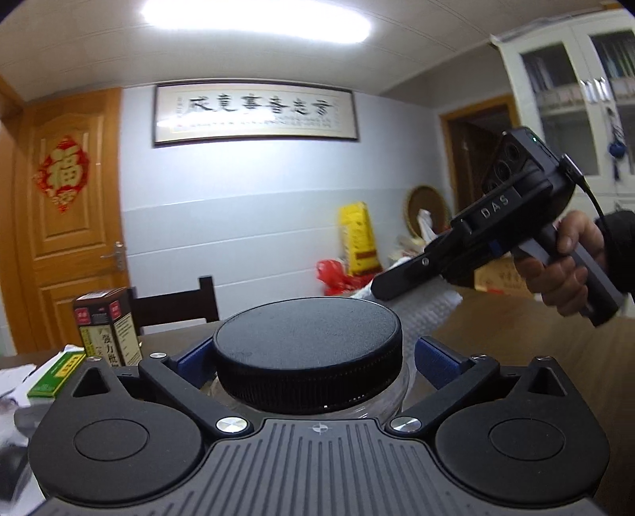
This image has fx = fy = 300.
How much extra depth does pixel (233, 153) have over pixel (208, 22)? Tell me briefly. Approximately 0.84 m.
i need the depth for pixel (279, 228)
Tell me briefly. Its depth is about 2.13 m.
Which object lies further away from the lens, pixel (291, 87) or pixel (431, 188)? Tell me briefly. Pixel (431, 188) is further.
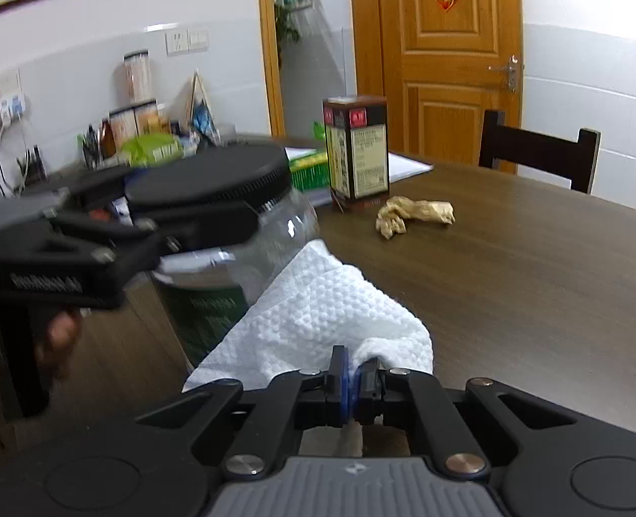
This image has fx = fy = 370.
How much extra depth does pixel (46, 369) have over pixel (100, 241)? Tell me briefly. Approximately 0.05 m.
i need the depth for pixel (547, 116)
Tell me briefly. Its depth is about 1.55 m.
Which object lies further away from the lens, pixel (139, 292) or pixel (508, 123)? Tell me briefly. Pixel (508, 123) is further.
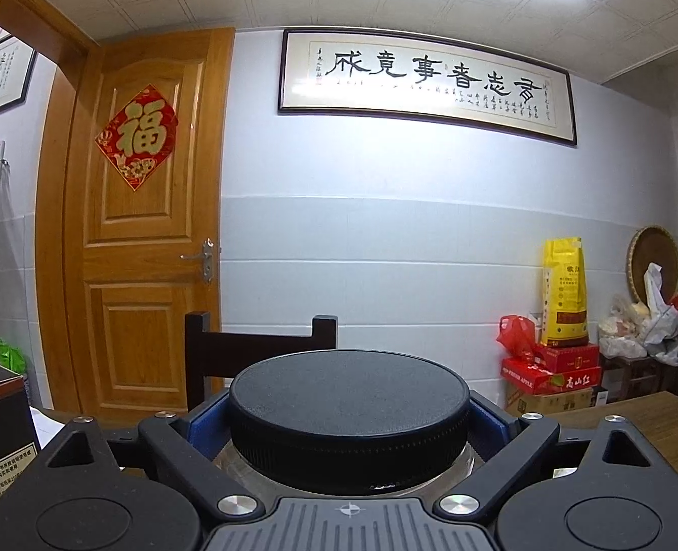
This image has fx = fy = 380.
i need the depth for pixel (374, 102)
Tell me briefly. Its depth is about 1.70 m.
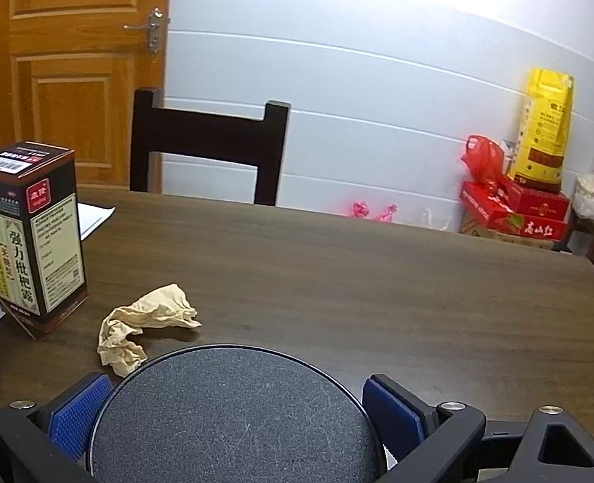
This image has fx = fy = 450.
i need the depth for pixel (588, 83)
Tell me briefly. Its depth is about 1.81 m.
